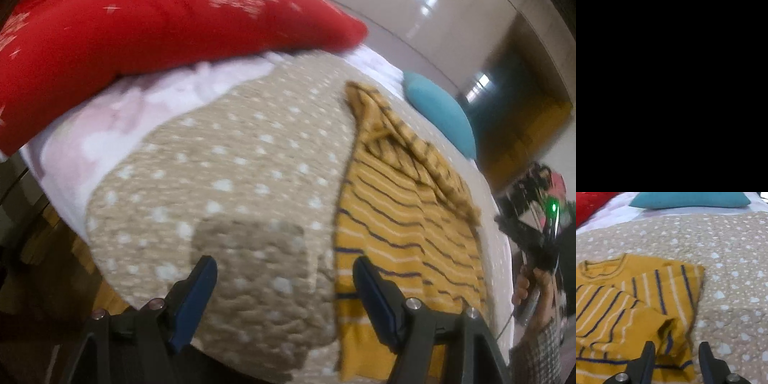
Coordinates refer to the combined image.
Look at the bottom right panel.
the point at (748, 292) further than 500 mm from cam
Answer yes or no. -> no
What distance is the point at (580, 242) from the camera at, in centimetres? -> Close to 47.1 cm.
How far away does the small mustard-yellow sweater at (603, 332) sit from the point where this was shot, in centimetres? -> I'd estimate 21.4 cm.
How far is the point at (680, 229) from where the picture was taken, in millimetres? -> It's roughly 430 mm from the lens.
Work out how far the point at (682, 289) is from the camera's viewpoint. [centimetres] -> 24.3 cm.
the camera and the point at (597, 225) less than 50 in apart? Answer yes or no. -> yes
